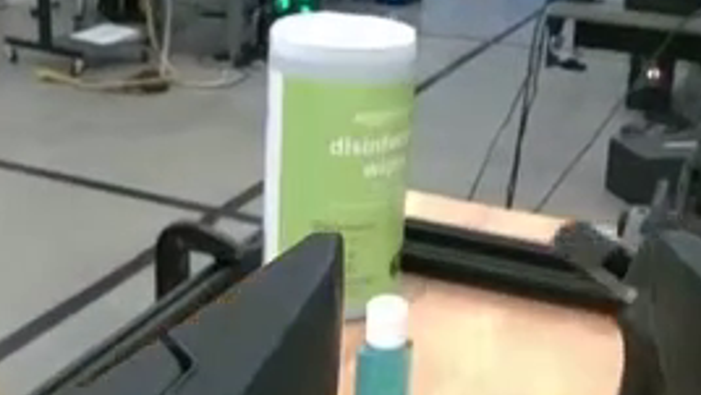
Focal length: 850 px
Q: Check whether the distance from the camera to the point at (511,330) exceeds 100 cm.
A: No
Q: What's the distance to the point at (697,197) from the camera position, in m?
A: 0.622 m from the camera.
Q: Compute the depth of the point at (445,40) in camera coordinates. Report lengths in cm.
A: It's roughly 533.7 cm from the lens.
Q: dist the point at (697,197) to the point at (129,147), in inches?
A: approx 122.1 in
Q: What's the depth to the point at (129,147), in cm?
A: Looks like 349.8 cm.
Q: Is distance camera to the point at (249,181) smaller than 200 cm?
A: No
